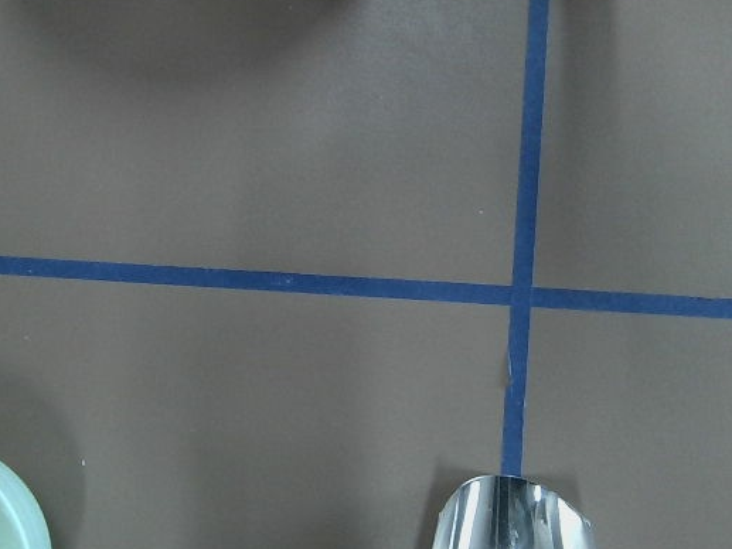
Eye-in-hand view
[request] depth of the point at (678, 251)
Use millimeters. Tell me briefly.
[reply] 330 millimetres or so.
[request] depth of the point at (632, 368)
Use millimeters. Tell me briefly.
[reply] 327 millimetres or so.
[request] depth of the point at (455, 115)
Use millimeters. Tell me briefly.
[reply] 339 millimetres or so.
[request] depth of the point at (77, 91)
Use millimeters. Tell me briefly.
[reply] 349 millimetres or so.
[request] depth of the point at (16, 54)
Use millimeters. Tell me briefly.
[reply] 352 millimetres or so.
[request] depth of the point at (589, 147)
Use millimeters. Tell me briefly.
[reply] 335 millimetres or so.
